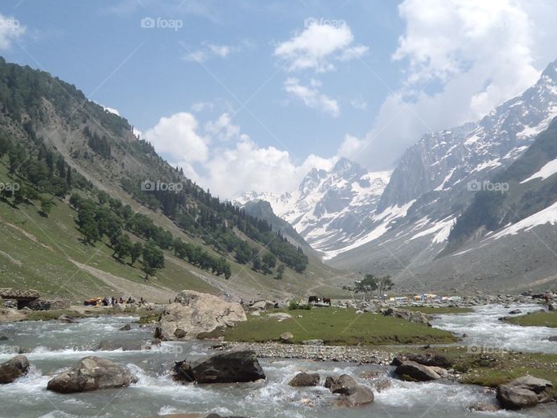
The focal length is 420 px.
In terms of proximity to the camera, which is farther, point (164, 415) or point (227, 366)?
point (227, 366)

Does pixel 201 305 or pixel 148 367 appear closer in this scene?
pixel 148 367

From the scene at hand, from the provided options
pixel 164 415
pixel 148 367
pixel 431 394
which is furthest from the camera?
pixel 148 367

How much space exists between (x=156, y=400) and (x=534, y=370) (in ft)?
76.1

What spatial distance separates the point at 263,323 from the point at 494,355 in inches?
1021

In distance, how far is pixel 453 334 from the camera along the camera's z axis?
43056 mm

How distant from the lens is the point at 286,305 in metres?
78.8

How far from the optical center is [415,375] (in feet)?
86.5

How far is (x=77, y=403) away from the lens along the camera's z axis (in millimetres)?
21365

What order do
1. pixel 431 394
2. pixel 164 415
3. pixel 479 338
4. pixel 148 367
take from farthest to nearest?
pixel 479 338, pixel 148 367, pixel 431 394, pixel 164 415

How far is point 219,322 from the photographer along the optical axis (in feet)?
161

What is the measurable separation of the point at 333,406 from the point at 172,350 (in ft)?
67.9

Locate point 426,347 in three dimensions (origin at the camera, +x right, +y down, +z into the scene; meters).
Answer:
(13.41, 12.63, 36.28)

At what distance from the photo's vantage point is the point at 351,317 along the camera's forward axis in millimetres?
53508

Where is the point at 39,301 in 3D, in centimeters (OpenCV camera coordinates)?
(-4006, 1602, 7312)

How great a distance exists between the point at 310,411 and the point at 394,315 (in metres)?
41.6

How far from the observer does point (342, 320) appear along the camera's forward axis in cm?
5006

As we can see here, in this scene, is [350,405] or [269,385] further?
[269,385]

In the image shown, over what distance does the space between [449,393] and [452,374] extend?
453 cm

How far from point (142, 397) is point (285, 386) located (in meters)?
8.20

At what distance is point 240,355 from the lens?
26391 millimetres

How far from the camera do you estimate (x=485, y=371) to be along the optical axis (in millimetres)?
26167

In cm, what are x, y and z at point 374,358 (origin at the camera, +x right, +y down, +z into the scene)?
(786, 1225, 3277)
